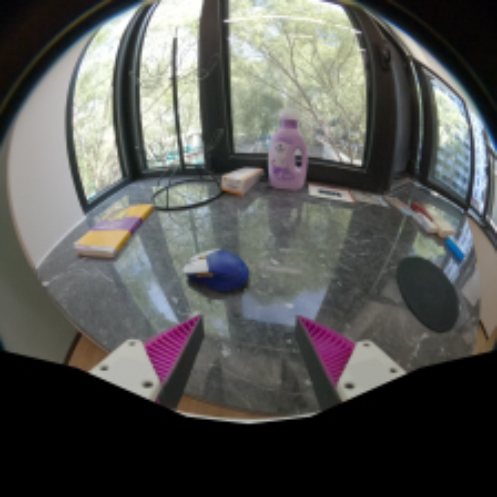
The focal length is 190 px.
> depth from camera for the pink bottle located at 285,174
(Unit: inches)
Depth: 23.0 inches.
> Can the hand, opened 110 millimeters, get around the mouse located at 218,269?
yes
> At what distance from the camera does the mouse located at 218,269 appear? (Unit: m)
It's 0.285 meters away.
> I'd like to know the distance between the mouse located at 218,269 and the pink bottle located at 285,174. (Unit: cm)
Around 43.4 centimeters.
